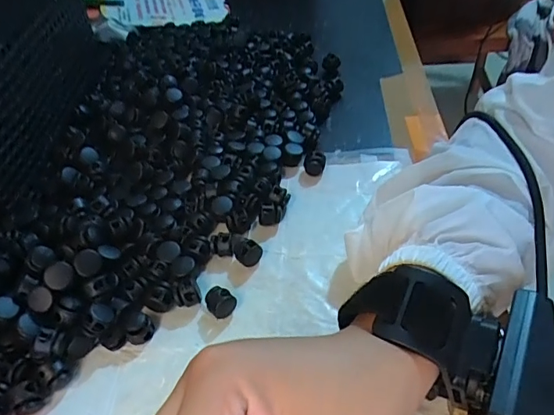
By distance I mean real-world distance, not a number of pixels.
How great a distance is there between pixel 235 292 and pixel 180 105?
0.202m

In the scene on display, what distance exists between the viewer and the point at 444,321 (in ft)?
0.626

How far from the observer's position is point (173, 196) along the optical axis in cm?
34.1

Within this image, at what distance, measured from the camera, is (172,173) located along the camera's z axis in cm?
36.1

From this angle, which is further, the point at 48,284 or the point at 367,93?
the point at 367,93

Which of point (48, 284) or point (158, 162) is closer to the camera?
point (48, 284)

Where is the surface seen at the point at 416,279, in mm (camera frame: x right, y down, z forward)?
(60, 31, 197)

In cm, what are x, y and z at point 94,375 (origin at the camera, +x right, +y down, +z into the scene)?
(-10.5, 9.7, 26.5)

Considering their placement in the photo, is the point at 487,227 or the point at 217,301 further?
the point at 217,301

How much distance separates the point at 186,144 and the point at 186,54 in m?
0.166

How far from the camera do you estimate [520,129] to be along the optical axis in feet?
0.901

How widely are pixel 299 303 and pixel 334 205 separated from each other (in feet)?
0.288

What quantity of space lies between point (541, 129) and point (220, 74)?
29.7 cm

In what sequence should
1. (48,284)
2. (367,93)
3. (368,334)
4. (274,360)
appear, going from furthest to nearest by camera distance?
(367,93), (48,284), (368,334), (274,360)

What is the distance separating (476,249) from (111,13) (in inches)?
20.92

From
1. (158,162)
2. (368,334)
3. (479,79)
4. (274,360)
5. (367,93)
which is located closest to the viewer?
(274,360)

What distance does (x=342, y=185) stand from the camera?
358 millimetres

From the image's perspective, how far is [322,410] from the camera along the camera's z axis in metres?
0.155

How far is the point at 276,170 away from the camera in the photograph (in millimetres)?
354

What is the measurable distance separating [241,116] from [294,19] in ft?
0.546

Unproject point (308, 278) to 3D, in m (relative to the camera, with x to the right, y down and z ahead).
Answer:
(0.020, 0.047, 0.298)

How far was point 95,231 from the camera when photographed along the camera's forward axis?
0.302m

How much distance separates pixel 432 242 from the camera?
227mm
